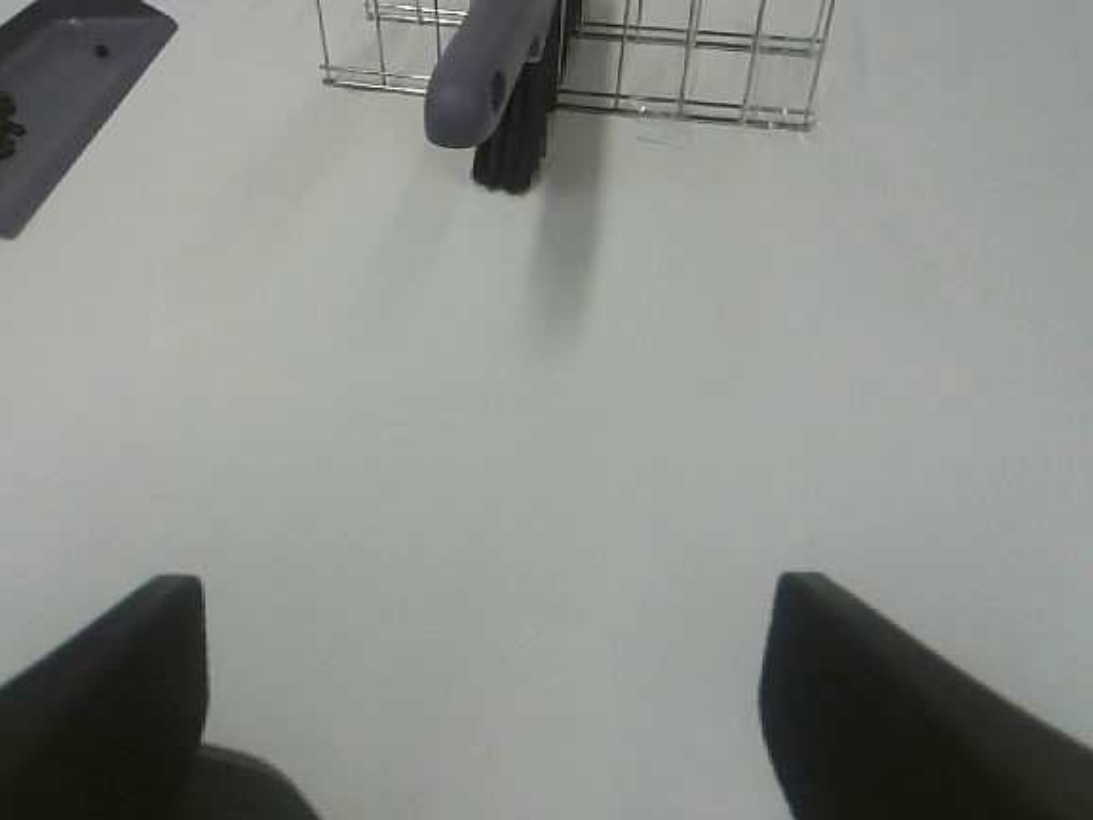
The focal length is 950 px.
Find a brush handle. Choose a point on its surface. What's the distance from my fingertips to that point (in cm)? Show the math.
Where the fingertips would meet: pixel (487, 640), depth ≈ 12.0 cm
Brush handle: pixel (504, 31), depth ≈ 38.9 cm
Ahead = object depth - fingertip depth = 38.9 - 12.0 = 26.9 cm
Right of the fingertips ≈ 0.8 cm
Down from the fingertips ≈ -17.9 cm
Straight-line distance = sqrt(ahead^2 + right^2 + down^2) = sqrt(26.9^2 + 0.8^2 + (-17.9)^2) = 32.3 cm
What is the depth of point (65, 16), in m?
0.65
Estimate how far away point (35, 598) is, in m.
0.38
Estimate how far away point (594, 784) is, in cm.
33.3
